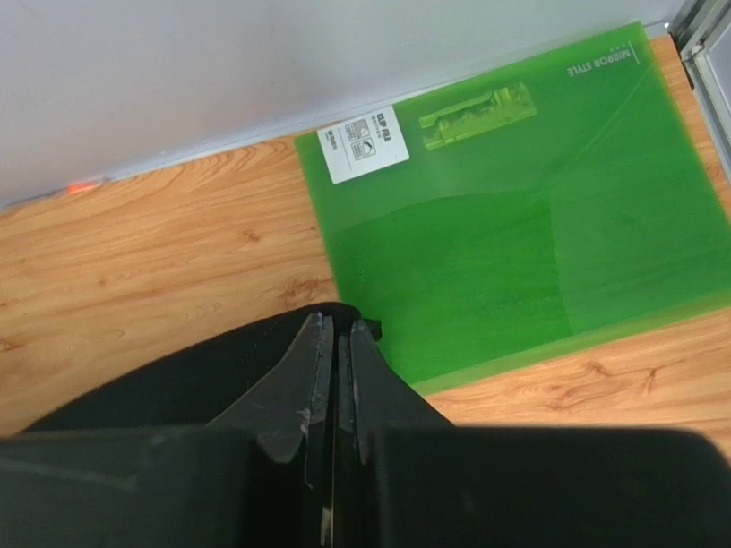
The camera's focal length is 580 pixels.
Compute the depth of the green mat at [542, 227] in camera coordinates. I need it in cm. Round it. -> about 48 cm
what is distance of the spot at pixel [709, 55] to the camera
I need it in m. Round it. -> about 0.53 m
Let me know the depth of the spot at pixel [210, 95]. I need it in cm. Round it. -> about 47 cm
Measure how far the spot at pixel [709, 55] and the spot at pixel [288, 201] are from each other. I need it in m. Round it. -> about 0.41 m
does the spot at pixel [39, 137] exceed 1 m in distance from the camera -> no
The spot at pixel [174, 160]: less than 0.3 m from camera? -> no
